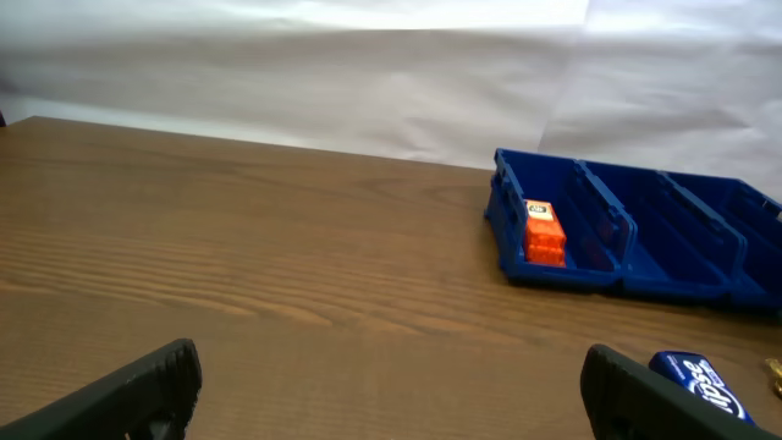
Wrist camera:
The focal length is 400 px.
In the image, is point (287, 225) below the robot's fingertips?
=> no
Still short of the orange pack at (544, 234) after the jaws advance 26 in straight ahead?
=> no
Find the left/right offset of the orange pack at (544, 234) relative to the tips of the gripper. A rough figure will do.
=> right 14 cm
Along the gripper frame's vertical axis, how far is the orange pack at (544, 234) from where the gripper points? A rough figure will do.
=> down 11 cm
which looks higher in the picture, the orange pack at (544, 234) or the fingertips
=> the orange pack at (544, 234)
